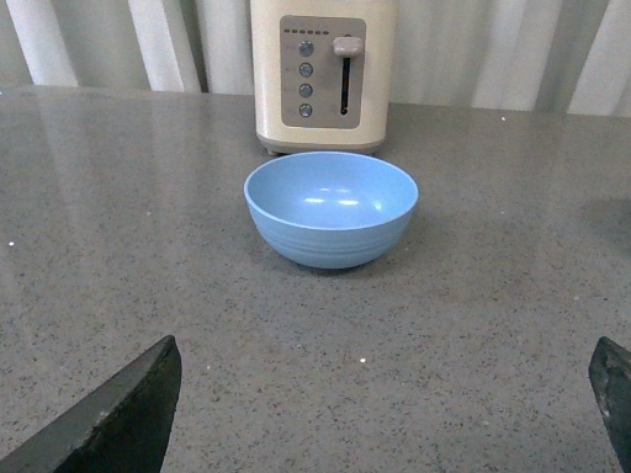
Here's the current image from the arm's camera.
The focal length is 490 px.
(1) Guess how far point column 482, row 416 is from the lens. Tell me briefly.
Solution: The camera is 0.267 m from point column 482, row 416.
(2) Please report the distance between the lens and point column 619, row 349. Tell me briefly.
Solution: Somewhere near 0.092 m.
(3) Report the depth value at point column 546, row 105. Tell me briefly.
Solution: Depth: 0.794 m.
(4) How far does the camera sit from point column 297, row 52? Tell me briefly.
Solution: Point column 297, row 52 sits about 0.507 m away.
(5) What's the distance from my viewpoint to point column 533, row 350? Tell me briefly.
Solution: It's about 0.312 m away.
